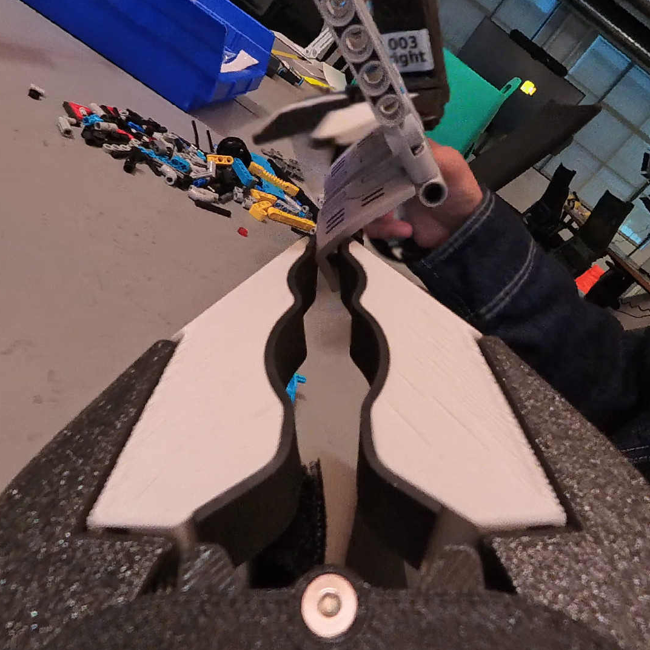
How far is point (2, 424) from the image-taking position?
0.604 ft

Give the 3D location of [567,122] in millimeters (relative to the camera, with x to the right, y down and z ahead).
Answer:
(497, -419, 955)

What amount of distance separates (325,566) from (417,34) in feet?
1.12

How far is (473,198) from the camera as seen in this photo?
1.259ft

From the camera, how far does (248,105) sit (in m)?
0.70

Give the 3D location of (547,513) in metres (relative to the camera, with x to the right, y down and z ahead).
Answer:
(0.030, 0.024, 0.066)

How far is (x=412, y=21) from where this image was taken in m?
0.33

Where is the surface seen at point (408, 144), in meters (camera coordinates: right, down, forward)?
(0.020, -0.044, 0.114)

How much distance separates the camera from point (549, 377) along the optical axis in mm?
411

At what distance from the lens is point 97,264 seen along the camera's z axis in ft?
0.90

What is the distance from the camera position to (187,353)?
93 mm

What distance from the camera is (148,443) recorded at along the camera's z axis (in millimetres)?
76

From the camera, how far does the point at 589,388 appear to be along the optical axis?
412mm
